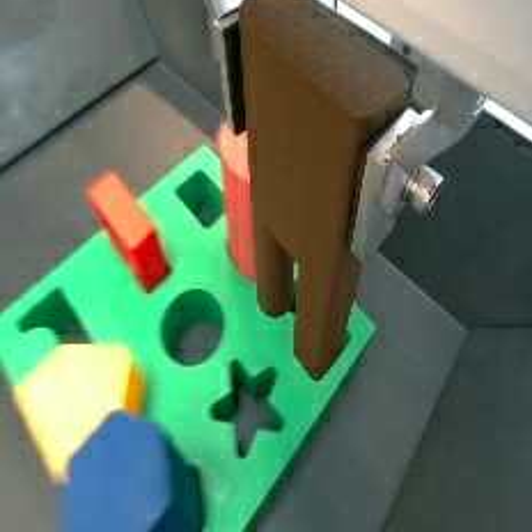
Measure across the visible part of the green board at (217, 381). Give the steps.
Physical size ~ 23.0 cm
Edges: (87, 242), (290, 460)
Size in pixels = sqrt((290 - 87)**2 + (460 - 242)**2) = 298 px
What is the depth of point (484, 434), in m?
0.28
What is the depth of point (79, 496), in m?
0.16
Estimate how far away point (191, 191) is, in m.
0.38
